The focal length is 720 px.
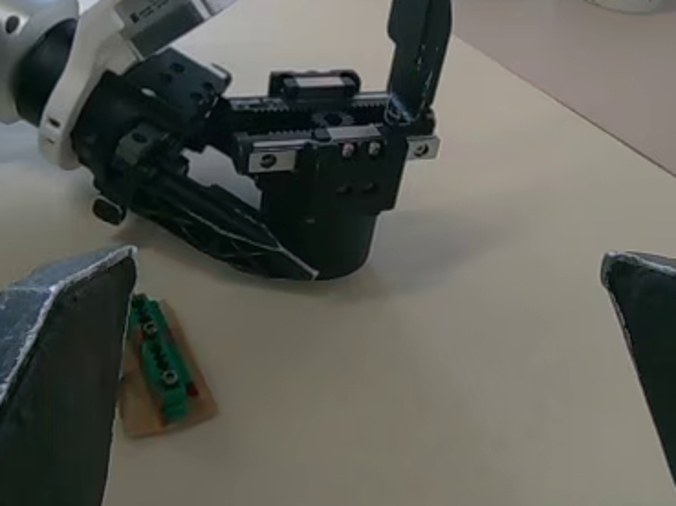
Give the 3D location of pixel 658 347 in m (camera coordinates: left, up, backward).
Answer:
(-0.041, -0.012, -0.092)

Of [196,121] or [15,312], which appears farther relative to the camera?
[196,121]

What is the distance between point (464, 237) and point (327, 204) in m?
0.078

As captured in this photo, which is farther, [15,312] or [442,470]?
[442,470]

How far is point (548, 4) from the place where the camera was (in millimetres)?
553

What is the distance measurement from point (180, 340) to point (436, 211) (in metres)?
0.130

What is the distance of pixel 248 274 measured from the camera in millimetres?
277

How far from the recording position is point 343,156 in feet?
0.816

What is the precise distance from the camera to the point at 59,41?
0.879ft

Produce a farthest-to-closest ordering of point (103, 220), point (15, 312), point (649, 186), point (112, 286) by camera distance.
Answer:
point (649, 186) → point (103, 220) → point (112, 286) → point (15, 312)

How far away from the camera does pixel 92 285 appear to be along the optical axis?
0.086 meters

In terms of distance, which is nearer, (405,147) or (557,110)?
(405,147)

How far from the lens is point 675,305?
0.289 ft

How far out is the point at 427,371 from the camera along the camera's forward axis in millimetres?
254

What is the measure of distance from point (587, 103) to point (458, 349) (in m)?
0.231

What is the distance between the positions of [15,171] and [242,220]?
0.112m

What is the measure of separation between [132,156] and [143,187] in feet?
0.045

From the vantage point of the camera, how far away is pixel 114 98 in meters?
0.256

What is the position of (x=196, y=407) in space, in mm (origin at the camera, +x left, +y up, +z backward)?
(44, -48, -231)

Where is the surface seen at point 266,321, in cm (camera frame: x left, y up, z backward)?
(2.6, -2.4, -26.0)

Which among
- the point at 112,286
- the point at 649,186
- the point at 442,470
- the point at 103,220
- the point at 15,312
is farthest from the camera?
the point at 649,186

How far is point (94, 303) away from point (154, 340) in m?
0.164

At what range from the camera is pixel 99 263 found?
0.091 meters
